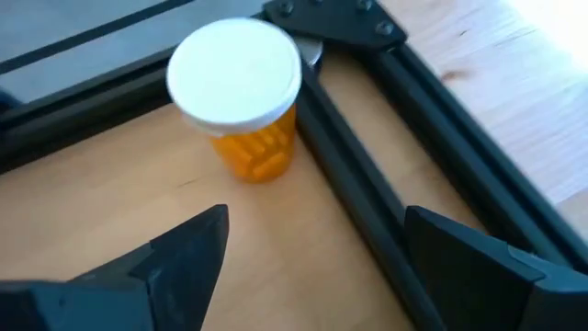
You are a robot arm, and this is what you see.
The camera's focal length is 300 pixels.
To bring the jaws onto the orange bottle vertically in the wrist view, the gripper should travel 4 centimeters up.
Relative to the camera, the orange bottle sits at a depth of 10 centimeters.
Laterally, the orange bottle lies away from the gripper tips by 3 centimeters to the left.
